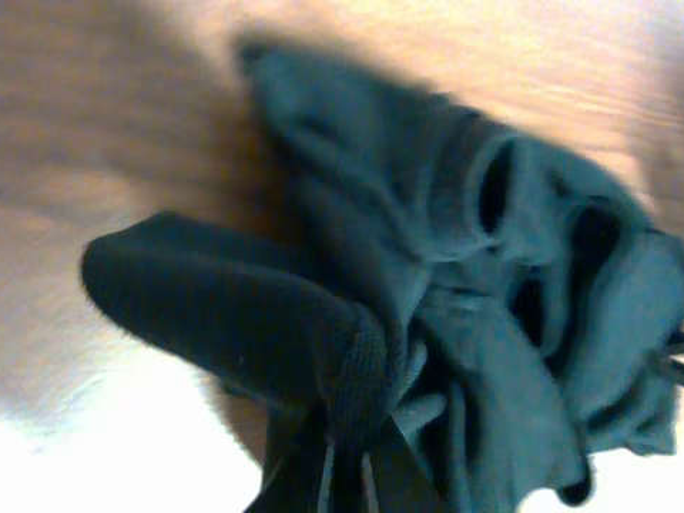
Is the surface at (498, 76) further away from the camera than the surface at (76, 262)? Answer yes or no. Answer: yes
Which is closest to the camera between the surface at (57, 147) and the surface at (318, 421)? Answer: surface at (318, 421)
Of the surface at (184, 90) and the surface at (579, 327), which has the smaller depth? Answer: surface at (184, 90)
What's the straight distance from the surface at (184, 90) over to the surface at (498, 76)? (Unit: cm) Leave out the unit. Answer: 18.0
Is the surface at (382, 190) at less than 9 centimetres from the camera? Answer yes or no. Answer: no
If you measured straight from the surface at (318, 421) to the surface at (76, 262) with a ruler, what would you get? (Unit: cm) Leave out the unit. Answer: 12.3
